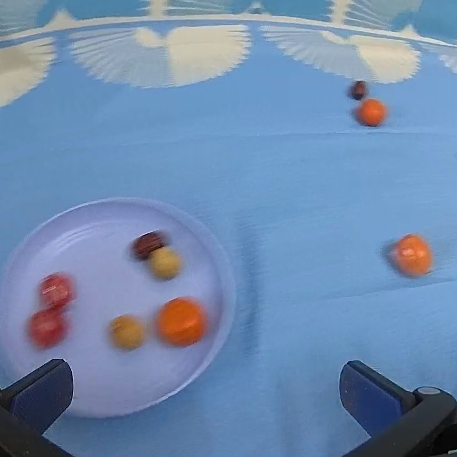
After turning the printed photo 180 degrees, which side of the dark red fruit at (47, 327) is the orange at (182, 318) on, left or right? Left.
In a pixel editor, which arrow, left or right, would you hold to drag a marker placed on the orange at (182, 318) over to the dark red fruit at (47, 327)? Left.
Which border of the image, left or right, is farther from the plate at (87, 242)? Right.
